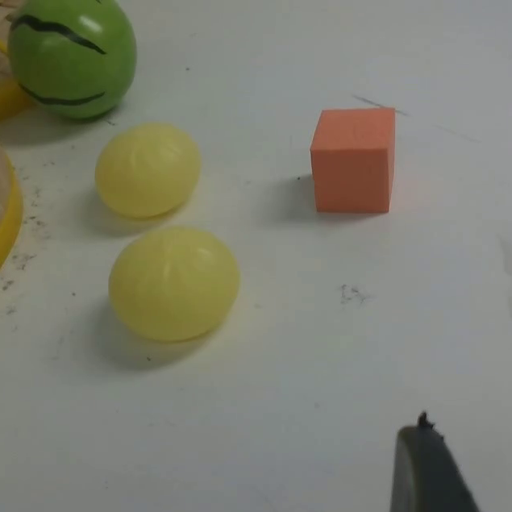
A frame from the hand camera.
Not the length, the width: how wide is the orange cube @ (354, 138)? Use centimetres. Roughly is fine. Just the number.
4

